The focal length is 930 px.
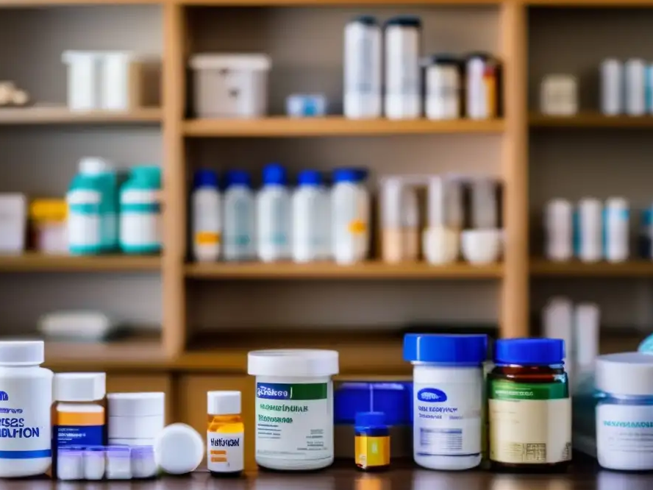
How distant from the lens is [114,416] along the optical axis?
1147 millimetres

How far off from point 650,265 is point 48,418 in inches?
87.4

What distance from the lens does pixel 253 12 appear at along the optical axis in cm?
315

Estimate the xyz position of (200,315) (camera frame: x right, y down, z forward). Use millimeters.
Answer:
(-433, 241, 3202)

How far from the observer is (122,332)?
3.17m

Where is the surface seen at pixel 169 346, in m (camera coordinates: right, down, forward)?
(-0.48, 0.31, 2.85)

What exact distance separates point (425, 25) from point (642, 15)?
0.73 metres

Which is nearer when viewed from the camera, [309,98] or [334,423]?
[334,423]

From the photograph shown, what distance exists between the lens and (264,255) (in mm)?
2908

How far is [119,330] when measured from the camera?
10.4 feet

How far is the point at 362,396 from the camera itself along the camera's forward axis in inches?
47.4

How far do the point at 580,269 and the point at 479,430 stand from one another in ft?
6.10

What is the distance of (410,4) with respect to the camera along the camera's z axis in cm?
293

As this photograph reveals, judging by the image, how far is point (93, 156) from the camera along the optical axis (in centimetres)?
318

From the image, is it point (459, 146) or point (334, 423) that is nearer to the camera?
point (334, 423)

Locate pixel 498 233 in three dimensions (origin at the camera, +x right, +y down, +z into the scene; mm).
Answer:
(539, -36, 2907)

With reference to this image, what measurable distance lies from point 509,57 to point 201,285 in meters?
1.27

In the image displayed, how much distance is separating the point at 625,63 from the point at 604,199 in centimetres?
45

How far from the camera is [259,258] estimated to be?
296 centimetres

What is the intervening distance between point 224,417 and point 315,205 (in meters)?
1.81
